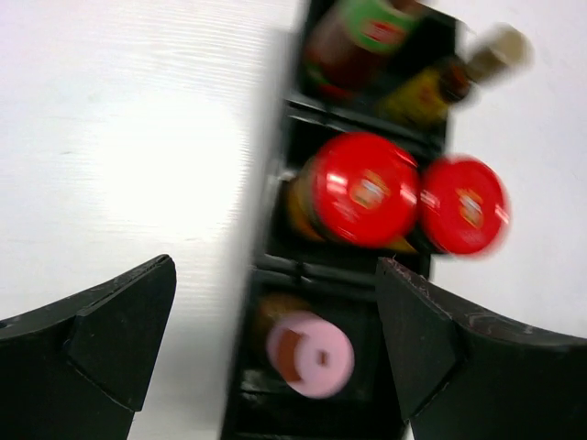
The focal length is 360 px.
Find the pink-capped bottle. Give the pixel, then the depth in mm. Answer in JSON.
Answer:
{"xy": [308, 353], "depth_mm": 223}

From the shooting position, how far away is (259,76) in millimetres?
339

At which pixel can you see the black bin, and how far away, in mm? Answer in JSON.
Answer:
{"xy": [271, 210], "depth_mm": 255}

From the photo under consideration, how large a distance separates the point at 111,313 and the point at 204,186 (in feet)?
0.757

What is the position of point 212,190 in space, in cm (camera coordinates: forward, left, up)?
(32.1, 6.6, 3.0)

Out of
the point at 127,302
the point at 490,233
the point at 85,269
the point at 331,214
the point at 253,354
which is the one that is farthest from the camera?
the point at 85,269

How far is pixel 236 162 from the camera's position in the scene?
1.077 ft

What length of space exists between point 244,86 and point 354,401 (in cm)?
31.4

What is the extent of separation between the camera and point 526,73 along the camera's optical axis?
42.7 cm

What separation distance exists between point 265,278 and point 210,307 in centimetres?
8.9

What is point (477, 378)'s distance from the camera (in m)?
0.067

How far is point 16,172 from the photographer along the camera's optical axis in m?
0.282

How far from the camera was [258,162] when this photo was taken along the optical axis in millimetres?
334

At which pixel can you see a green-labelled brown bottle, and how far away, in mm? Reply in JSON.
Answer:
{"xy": [359, 37], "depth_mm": 216}

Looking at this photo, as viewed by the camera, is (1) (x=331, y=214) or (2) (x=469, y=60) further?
(2) (x=469, y=60)

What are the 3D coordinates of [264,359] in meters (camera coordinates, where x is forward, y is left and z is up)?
(0.249, 0.015, -0.095)

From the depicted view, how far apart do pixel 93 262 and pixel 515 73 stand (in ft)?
1.625

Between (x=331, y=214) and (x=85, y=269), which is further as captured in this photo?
(x=85, y=269)

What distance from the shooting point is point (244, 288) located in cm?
32.4

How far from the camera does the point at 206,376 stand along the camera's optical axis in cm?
31.0

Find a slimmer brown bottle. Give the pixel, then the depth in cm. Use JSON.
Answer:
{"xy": [455, 82], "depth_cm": 25.5}
